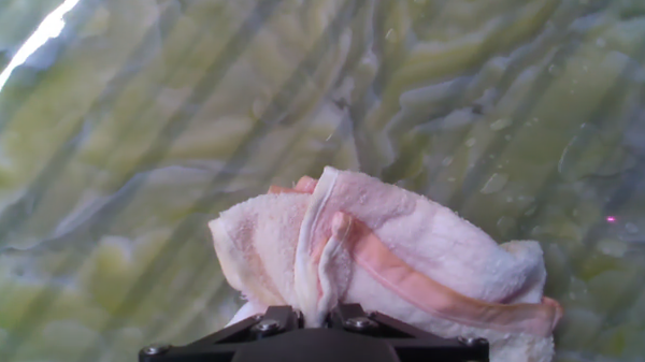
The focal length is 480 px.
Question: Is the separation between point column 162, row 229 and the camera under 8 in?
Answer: No.

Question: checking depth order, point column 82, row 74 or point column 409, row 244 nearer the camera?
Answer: Point column 409, row 244.

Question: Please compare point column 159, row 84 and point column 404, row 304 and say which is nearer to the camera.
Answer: Point column 404, row 304.

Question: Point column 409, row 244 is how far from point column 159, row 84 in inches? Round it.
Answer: 7 in.

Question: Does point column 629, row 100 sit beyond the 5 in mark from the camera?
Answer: Yes.

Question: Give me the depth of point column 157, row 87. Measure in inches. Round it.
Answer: 11 in.

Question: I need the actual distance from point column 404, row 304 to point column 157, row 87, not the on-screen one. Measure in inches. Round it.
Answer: 7 in.

